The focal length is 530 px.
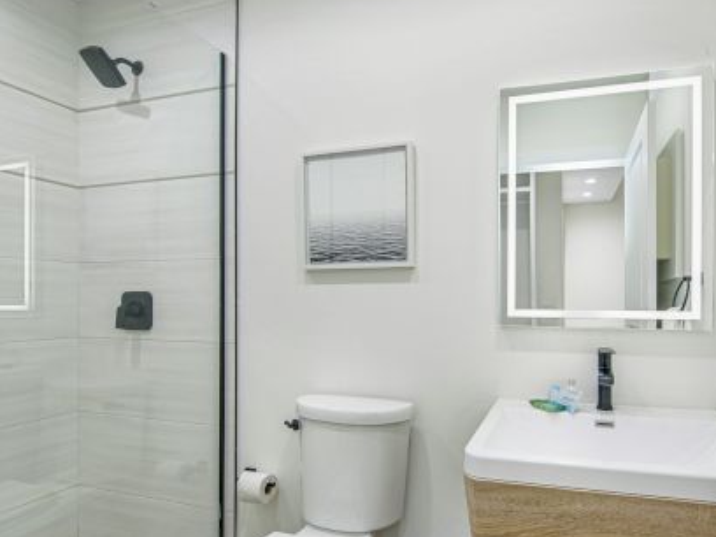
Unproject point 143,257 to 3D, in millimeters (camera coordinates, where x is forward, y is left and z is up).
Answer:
(1942, 768, 40)

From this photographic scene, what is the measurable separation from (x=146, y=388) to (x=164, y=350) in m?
0.15

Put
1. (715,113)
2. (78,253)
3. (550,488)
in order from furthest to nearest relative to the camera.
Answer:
(78,253) → (715,113) → (550,488)

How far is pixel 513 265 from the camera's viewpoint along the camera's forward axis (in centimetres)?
165

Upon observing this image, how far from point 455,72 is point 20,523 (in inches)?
78.0

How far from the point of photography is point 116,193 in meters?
1.89

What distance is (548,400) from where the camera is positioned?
1.54 metres

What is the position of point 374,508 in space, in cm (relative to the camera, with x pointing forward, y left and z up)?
(164, -5, -75)

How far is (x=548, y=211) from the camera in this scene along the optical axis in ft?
5.37

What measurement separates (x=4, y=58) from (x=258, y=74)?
31.5 inches

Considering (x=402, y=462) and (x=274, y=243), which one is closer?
(x=402, y=462)

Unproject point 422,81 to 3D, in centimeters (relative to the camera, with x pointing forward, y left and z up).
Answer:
(179, -22, 63)

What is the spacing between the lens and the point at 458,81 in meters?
1.74

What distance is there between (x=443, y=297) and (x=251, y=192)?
2.77 ft

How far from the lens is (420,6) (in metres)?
1.80

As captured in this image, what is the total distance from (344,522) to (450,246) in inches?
36.8

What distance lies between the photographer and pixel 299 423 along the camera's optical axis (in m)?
1.80

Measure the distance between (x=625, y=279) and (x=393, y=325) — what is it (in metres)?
0.74

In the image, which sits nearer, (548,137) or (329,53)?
(548,137)

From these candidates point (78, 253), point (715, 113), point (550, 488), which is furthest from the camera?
point (78, 253)

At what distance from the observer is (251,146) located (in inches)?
81.0

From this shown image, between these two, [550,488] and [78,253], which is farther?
[78,253]

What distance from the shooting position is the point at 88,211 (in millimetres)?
1824
